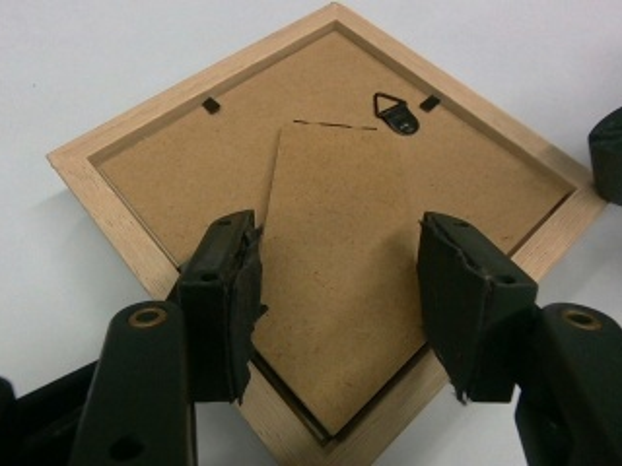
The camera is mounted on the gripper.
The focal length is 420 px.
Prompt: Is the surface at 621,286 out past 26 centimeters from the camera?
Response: No

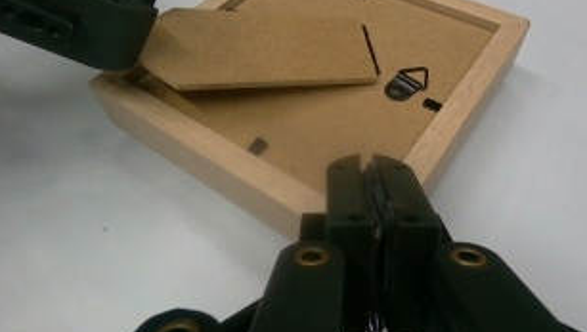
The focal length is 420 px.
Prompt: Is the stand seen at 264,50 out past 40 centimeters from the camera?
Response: No

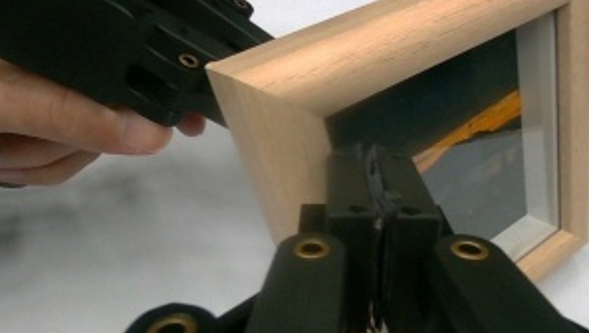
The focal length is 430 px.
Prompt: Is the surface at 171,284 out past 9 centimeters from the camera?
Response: Yes

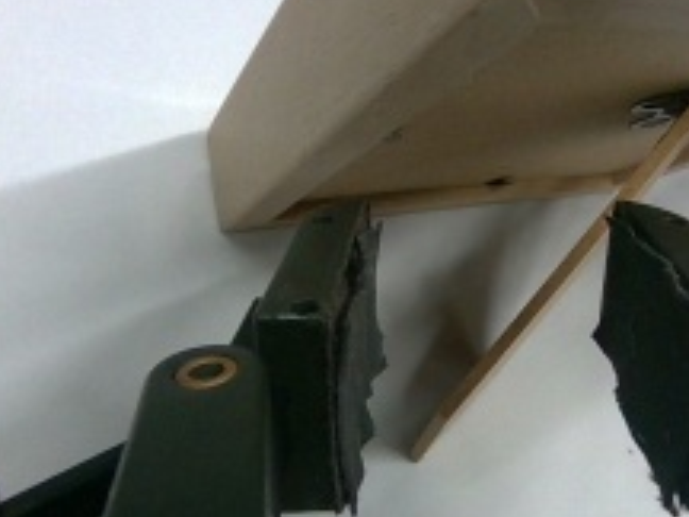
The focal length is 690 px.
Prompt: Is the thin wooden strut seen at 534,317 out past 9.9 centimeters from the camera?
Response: Yes

